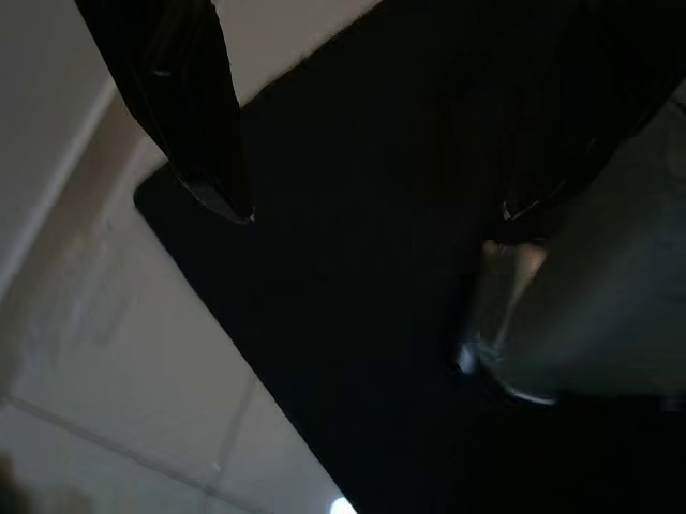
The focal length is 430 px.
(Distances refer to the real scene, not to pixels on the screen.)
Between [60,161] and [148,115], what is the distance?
692mm

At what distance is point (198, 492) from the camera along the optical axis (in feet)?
1.908

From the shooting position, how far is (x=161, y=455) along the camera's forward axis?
599 mm

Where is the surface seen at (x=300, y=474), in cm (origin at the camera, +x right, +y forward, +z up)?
(-5.6, 56.5, -28.0)

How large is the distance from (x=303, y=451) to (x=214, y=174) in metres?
0.556

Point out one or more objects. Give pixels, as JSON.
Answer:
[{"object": "black mat", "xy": [354, 322]}]

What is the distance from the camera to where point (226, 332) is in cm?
62.2

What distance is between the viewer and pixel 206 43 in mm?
74

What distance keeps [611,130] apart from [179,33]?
74 mm

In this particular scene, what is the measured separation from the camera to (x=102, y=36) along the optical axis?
6.1 cm

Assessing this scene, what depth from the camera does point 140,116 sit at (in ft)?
0.240

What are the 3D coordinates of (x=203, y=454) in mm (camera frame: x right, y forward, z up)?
(-195, 591, -265)

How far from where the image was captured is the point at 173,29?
0.066 metres

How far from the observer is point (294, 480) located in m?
0.565

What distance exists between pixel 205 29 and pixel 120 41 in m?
0.016
